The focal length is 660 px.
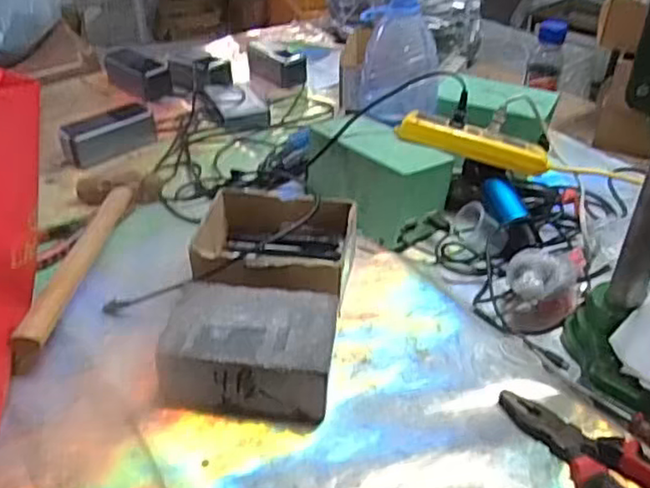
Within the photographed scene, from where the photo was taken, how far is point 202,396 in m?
0.564

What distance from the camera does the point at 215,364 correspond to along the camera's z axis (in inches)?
21.71

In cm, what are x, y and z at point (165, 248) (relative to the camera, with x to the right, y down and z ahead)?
(-19.2, 0.6, 78.8)

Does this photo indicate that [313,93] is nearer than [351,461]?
No

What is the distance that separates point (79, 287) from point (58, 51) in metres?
1.149

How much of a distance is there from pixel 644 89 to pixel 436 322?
288 millimetres

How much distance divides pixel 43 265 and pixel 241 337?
30.5 centimetres

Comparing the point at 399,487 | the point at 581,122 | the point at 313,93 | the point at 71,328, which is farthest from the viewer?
the point at 313,93

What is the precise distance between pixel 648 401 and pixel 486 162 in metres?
0.344

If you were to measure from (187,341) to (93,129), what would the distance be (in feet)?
1.611

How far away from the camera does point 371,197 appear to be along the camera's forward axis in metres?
0.773

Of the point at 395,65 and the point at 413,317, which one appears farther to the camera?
the point at 395,65

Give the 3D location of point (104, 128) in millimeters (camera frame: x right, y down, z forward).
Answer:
(-312, -164, 928)

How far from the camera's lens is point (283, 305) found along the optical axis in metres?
0.600

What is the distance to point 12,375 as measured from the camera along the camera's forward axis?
1.973ft

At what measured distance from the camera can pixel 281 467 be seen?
535 millimetres

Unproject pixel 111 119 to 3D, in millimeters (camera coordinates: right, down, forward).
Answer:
(-312, -182, 956)

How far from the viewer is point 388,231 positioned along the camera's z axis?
0.767 metres

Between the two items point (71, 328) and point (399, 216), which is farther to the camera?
point (399, 216)

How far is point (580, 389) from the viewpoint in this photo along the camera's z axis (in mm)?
603

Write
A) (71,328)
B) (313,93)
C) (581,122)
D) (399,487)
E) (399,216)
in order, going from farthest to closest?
(313,93), (581,122), (399,216), (71,328), (399,487)

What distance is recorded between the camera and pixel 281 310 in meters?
0.593

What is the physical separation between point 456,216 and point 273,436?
1.157 ft
